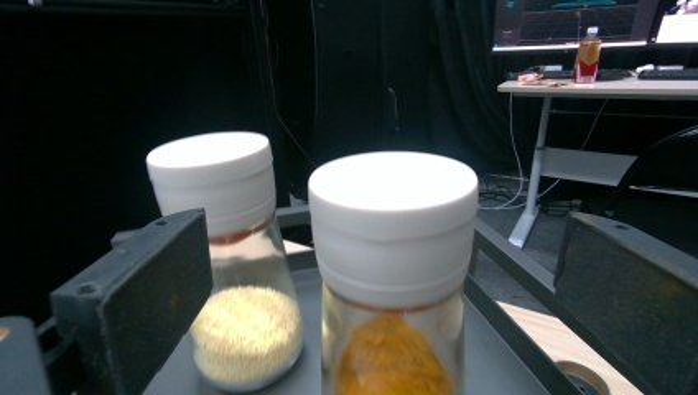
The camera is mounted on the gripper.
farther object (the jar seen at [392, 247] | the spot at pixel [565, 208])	The spot at pixel [565, 208]
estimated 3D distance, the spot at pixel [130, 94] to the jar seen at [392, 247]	118.9 centimeters
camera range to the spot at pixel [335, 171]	12.8 centimeters
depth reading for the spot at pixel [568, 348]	39.7 centimeters
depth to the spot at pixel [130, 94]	104.5 centimeters
